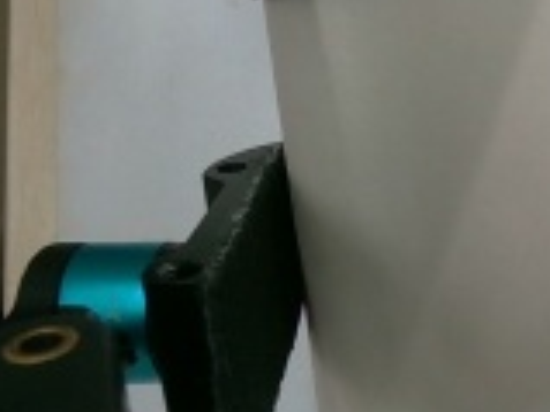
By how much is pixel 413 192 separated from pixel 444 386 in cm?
2.5

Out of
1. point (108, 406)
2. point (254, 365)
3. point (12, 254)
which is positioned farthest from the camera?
point (12, 254)

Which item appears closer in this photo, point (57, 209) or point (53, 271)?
point (53, 271)

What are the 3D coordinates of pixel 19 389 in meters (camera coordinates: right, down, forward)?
(-0.021, 0.016, 0.070)

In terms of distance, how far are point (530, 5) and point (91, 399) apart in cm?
5.0

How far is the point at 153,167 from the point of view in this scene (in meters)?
0.20

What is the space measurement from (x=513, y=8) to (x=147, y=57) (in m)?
0.16

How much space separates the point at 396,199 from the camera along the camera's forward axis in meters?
0.08

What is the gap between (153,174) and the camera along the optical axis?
0.20m

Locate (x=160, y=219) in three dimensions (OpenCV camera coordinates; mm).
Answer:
(-26, 4, 193)

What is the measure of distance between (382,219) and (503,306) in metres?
0.02

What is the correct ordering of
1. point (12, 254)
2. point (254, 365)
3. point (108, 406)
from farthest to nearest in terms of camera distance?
point (12, 254) > point (254, 365) > point (108, 406)

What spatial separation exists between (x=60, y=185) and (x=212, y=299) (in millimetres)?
131

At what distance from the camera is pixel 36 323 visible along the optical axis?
3.15 inches

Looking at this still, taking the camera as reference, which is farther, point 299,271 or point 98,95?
point 98,95

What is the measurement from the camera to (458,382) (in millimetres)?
84

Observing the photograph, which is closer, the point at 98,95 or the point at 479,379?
the point at 479,379

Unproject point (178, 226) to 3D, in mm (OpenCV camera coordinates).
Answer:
(-22, 5, 193)

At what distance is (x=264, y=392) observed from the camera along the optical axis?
0.299 feet

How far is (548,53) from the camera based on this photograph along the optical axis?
0.07 m

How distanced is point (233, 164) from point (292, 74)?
25 millimetres

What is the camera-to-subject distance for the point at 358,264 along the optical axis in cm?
8.6

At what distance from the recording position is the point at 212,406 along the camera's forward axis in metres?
0.08
